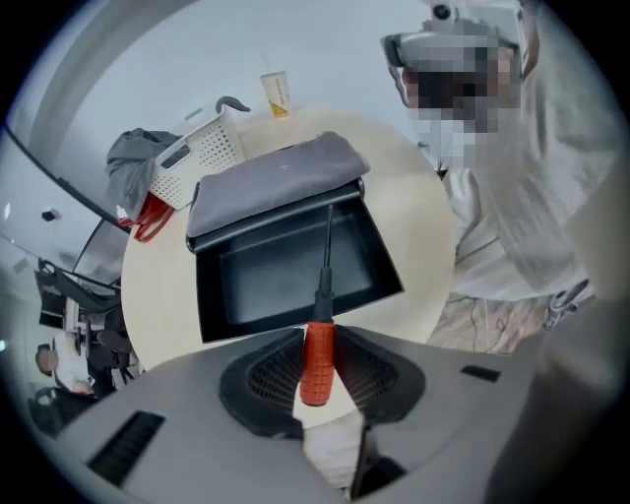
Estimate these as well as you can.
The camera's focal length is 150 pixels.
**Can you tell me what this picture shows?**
A gripper holds a screwdriver with an orange-red handle over an open black box on a round table, with a person standing nearby and others in the background.

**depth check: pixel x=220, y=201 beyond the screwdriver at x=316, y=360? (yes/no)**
Yes.

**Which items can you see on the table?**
There is an open black box with a grey padded lid or cover, a white perforated basket with dark grey fabric and something red by it, and a paper cup with a straw.

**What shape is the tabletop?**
The tabletop is round.

